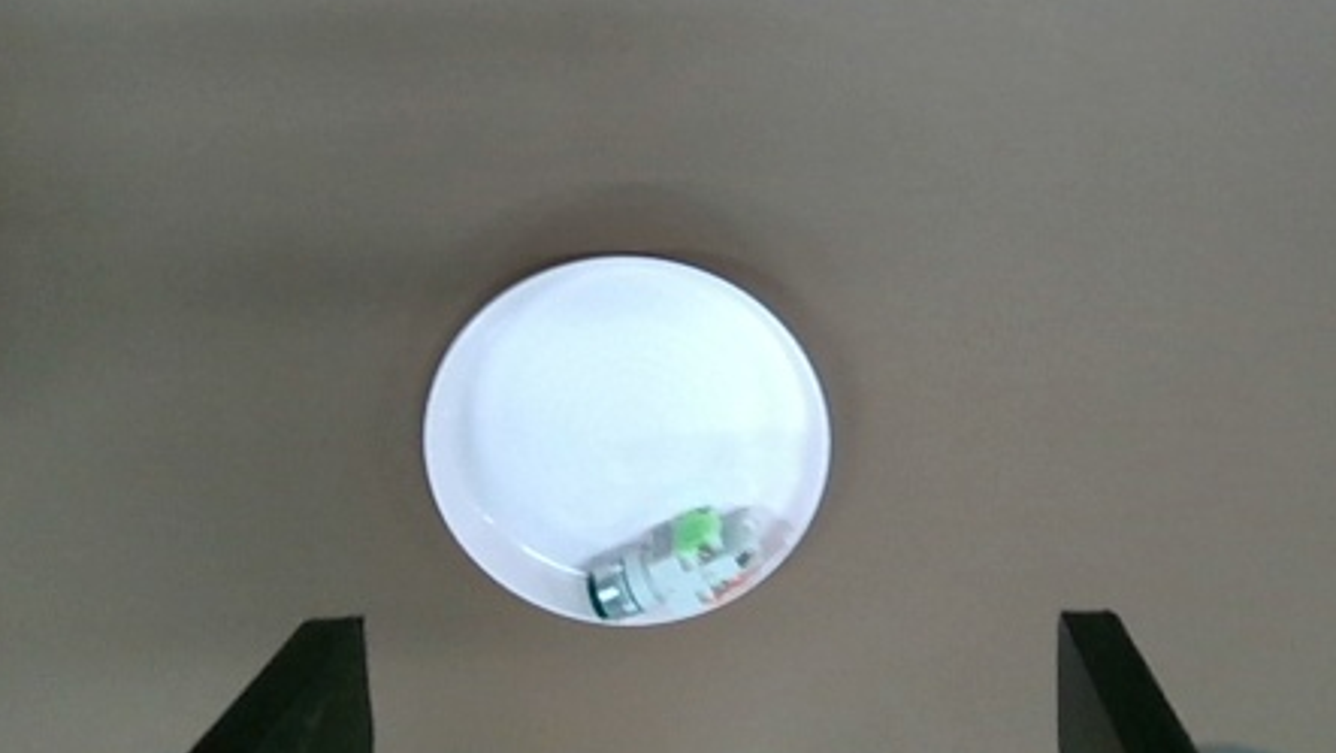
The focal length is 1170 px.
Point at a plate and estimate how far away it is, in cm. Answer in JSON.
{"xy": [624, 394], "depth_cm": 54.5}
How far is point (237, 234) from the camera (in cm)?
51.9
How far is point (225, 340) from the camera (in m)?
0.531
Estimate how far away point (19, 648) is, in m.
0.563
